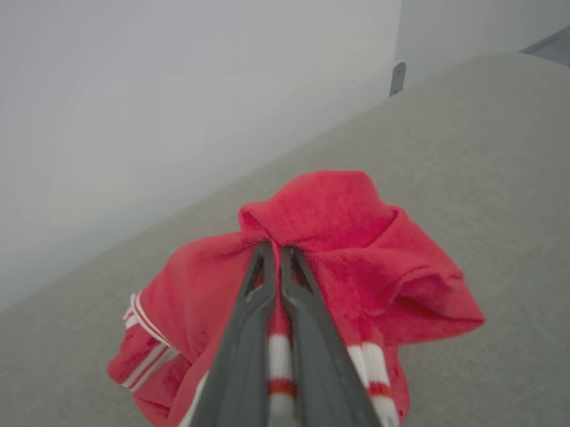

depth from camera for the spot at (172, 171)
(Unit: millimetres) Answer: approximately 470 millimeters
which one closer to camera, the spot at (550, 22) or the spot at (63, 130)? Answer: the spot at (63, 130)
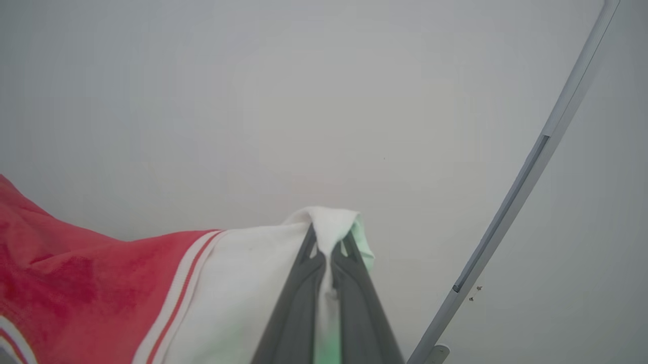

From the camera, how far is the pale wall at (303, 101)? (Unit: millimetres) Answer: approximately 462 millimeters
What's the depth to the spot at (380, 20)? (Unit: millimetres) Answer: approximately 394 millimeters
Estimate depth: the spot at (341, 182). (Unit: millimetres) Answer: approximately 498 millimeters
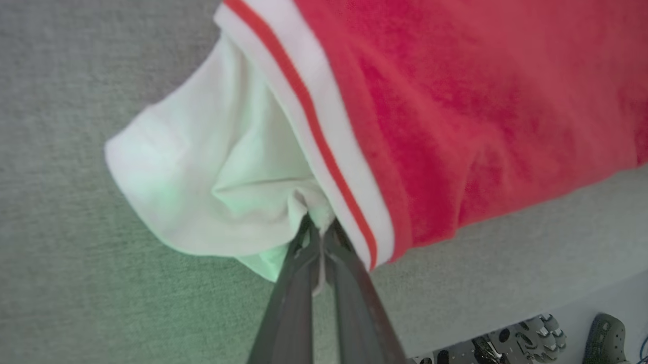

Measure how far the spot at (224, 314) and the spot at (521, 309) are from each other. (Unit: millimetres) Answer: approximately 222 millimeters
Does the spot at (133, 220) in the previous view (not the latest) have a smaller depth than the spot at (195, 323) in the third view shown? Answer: no
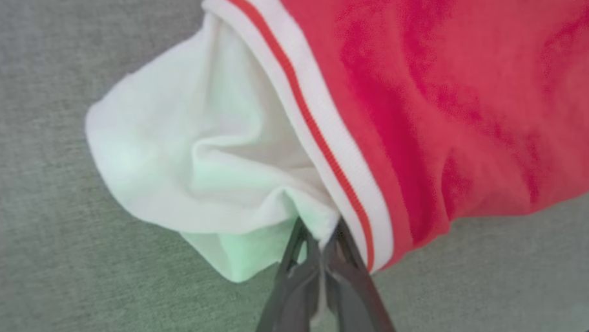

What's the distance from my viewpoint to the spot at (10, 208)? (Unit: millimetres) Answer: approximately 114 millimeters
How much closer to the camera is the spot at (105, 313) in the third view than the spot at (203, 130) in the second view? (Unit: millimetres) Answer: 434 millimeters
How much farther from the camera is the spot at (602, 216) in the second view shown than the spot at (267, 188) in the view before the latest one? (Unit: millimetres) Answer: 357 millimeters
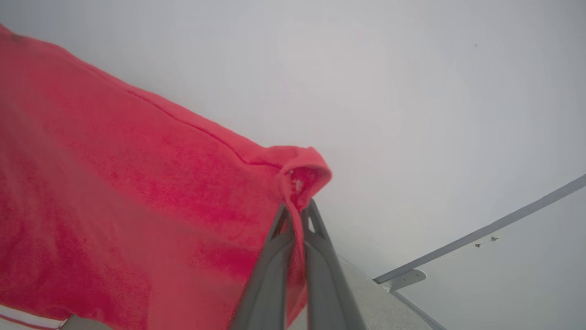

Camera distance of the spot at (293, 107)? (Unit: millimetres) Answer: approximately 440 millimeters
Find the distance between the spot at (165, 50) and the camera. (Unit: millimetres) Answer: approximately 467 millimeters
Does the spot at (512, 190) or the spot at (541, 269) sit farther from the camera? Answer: the spot at (541, 269)
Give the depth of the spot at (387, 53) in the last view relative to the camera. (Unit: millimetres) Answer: approximately 319 millimeters
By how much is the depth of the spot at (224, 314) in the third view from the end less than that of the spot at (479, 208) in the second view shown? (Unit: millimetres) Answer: 342 millimeters
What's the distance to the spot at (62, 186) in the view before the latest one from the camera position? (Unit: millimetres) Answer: approximately 115 millimeters
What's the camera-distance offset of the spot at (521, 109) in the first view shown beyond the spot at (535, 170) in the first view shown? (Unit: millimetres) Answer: approximately 59 millimeters
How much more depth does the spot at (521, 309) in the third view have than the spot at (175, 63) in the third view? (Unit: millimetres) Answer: approximately 116 millimeters
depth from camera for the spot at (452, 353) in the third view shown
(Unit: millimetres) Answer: approximately 422 millimeters
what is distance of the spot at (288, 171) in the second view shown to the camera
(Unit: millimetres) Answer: approximately 517 millimeters
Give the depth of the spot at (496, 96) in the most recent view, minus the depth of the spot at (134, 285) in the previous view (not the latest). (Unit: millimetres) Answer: 167 millimeters
